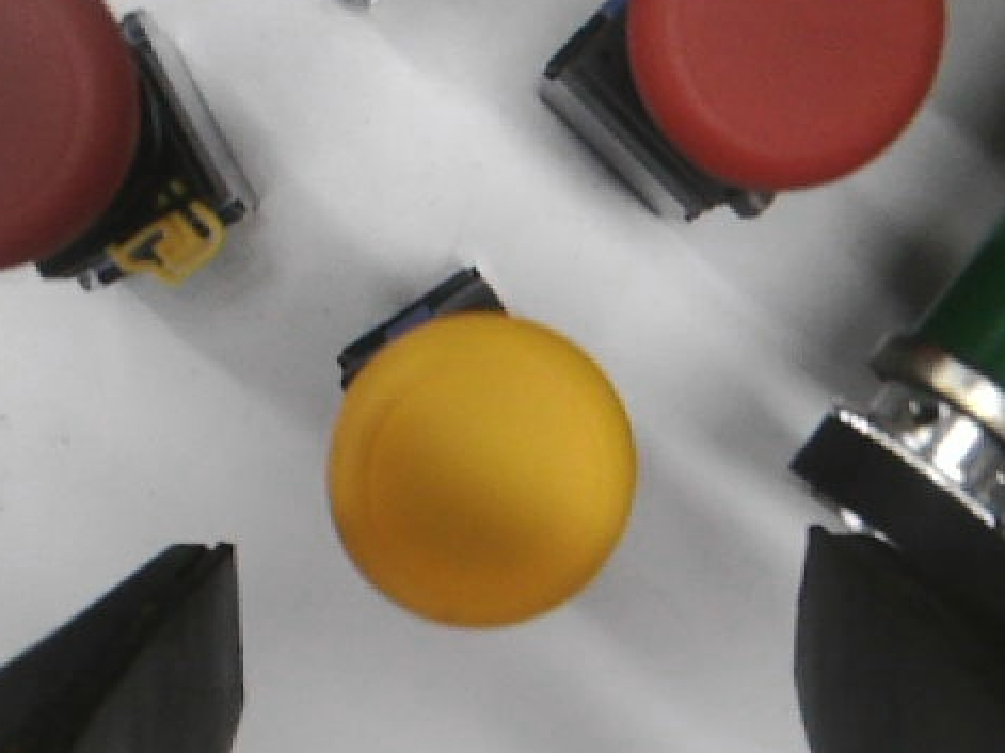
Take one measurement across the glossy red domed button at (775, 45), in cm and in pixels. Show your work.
Real size ≈ 3.7 cm
Edge pixels: (628, 45), (939, 45)
Size in pixels = 939 - 628 = 311 px
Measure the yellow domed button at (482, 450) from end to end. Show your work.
Real size ≈ 3.8 cm
Edge pixels: (482, 314), (482, 626)
Size in pixels = 626 - 314 = 312 px
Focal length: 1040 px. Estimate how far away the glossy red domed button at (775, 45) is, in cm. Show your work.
Distance from the camera = focal length × real size / size in pixels = 1040 × 3.7 / 311 = 12.4 cm
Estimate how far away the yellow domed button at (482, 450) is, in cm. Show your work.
Distance from the camera = focal length × real size / size in pixels = 1040 × 3.8 / 312 = 12.7 cm
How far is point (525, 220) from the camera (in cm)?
19.8
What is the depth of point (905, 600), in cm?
9.9
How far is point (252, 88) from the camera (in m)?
0.19
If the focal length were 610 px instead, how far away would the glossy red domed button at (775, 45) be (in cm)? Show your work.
Distance from the camera = focal length × real size / size in pixels = 610 × 3.7 / 311 = 7.3 cm
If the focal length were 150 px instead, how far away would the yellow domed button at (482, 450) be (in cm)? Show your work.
Distance from the camera = focal length × real size / size in pixels = 150 × 3.8 / 312 = 1.8 cm
